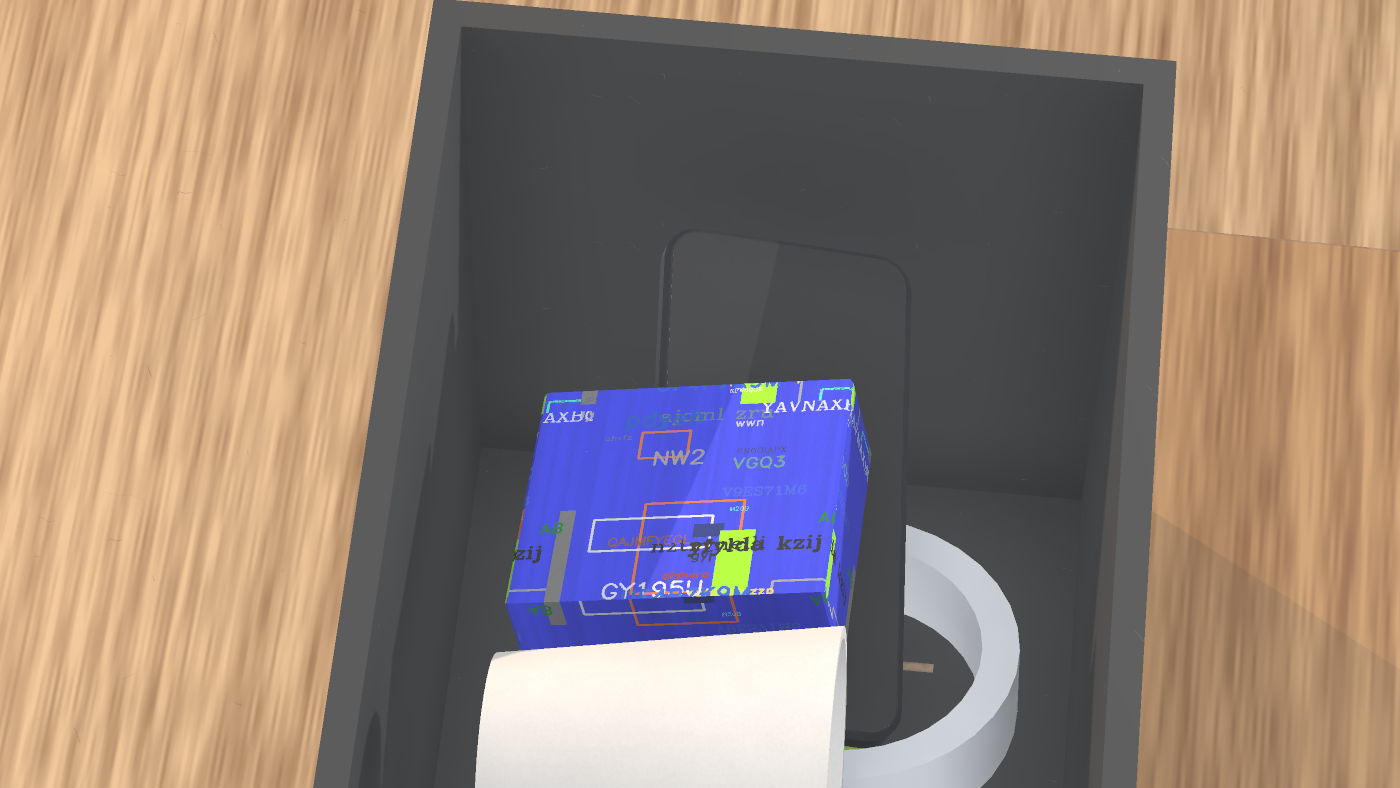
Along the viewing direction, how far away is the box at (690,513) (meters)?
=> 1.31 meters.
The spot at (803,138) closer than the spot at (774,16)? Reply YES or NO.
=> YES.
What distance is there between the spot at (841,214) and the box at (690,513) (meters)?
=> 0.13 meters.
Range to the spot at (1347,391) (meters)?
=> 1.55 meters.
